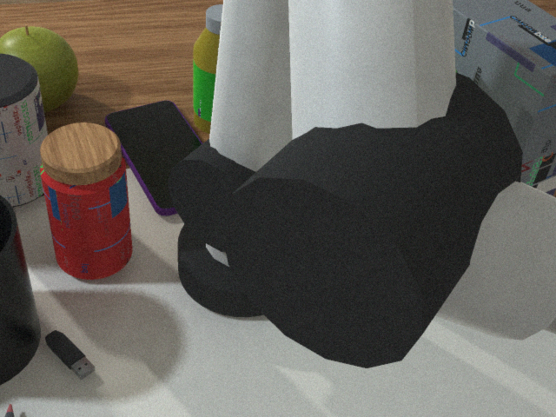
Please tell me the depth of the jar at 87,200 as seen from the camera. Measure in meters. Round it.

0.53

I need to know if the surface at 213,307 is closer than 0.25 m to the camera.

no

I'd like the distance from the camera to the plug at 69,354. Measure in meters. Round it.

0.54

The surface at 69,55 or the surface at 540,182, which one's closer?

surface at 540,182

At what distance from the camera does the phone at 154,147 appear? Measure in meters. Round it.

0.71

The surface at 348,18 or the surface at 216,167, which one's closer?

surface at 348,18

